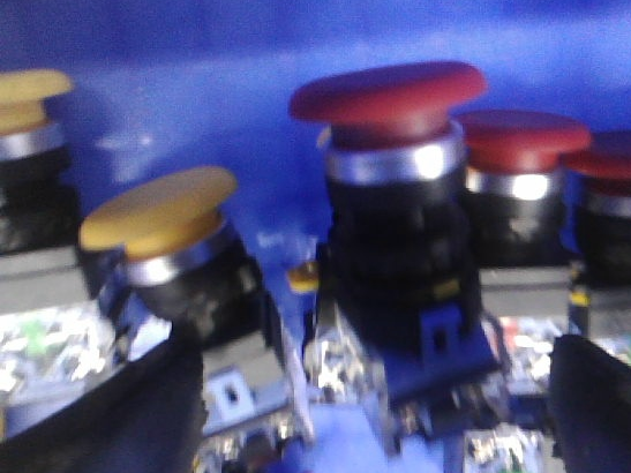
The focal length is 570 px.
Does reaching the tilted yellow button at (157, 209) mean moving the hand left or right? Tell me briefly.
From what I can see, left.
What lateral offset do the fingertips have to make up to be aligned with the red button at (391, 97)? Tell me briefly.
It comes to 0.5 centimeters right.
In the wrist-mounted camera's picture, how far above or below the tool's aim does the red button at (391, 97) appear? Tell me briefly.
6.1 centimeters up.
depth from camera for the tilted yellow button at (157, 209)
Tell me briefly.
The camera is 12.3 centimeters from the tilted yellow button at (157, 209).
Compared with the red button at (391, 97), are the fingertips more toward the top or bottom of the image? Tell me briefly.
The fingertips are nearer the bottom of the image than the red button at (391, 97).
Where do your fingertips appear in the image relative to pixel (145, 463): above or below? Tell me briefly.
The fingertips appear above pixel (145, 463) in the image.
